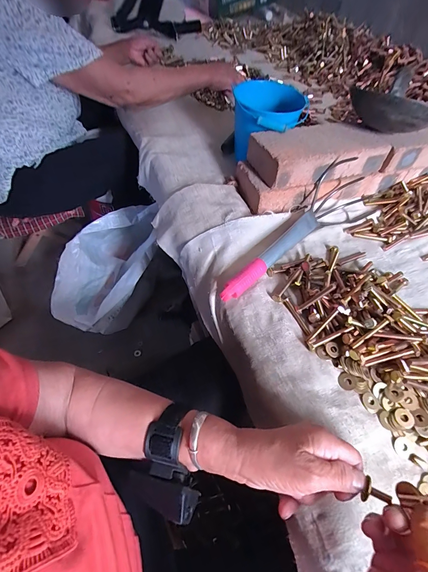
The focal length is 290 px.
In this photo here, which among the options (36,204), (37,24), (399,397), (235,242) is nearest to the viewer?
(399,397)

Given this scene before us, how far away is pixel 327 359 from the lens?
1.245 feet

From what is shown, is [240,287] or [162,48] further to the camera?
[162,48]

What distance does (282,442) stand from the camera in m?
0.255

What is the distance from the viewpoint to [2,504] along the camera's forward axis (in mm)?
187

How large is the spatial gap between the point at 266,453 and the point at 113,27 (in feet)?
4.459

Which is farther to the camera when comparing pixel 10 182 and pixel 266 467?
pixel 10 182

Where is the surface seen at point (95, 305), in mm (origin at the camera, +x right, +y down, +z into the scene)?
(-350, 58, 850)

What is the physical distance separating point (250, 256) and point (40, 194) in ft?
2.099

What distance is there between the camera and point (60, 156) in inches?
28.65

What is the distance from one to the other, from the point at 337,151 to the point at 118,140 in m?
0.517

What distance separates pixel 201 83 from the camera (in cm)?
70.9

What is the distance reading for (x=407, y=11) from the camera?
859mm

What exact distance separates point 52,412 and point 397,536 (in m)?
0.324

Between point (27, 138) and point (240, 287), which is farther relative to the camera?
point (27, 138)

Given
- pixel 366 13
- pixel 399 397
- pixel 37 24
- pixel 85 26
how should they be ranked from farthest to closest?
pixel 85 26
pixel 366 13
pixel 37 24
pixel 399 397

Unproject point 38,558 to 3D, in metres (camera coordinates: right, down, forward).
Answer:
(-0.112, 0.174, 0.184)

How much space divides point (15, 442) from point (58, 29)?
0.709 metres

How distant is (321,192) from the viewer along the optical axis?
0.534 meters

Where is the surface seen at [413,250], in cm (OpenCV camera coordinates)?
(35.6, -6.3, 51.6)

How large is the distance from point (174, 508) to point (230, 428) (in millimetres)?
88

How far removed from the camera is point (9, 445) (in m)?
0.200

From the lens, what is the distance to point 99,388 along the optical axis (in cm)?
31.0
